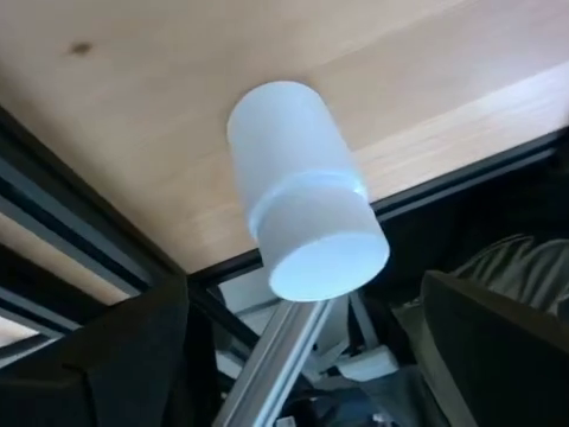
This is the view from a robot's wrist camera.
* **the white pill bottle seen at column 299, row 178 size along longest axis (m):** 0.084
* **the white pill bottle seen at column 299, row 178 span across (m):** 0.039
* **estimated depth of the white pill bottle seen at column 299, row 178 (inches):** 4.7
